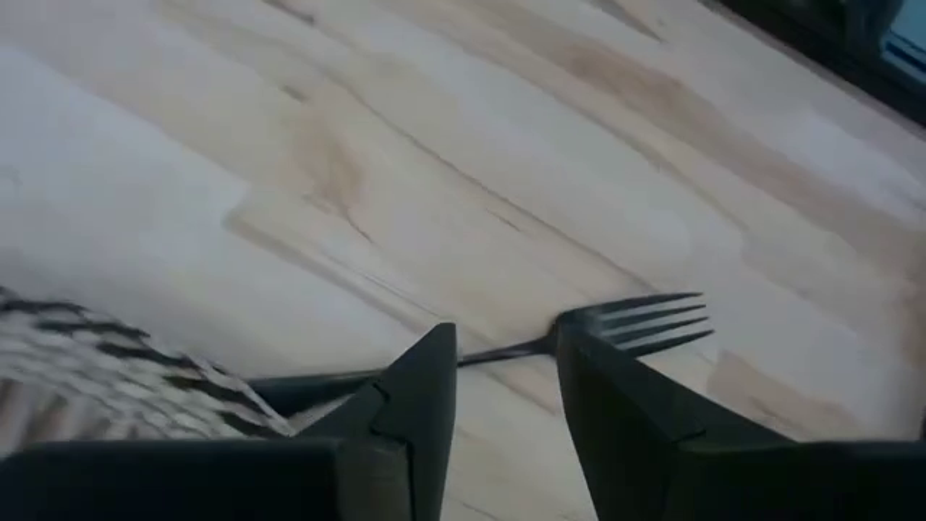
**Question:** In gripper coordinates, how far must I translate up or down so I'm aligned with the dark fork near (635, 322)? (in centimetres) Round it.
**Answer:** Shift 4 centimetres down.

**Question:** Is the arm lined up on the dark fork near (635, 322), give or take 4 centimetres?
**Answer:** nope

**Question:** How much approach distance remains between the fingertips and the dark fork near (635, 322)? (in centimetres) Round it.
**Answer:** The dark fork near (635, 322) is 8 centimetres ahead.

